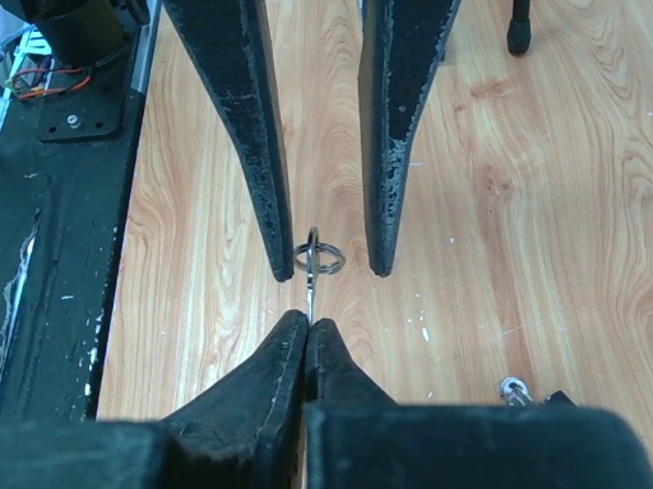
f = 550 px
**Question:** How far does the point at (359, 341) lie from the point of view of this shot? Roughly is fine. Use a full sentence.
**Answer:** In camera coordinates, the point at (359, 341) has a depth of 35 cm.

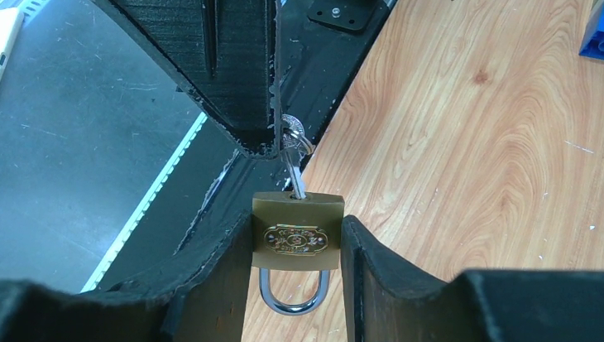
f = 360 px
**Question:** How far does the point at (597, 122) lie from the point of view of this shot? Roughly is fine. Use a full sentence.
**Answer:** In camera coordinates, the point at (597, 122) has a depth of 30 cm.

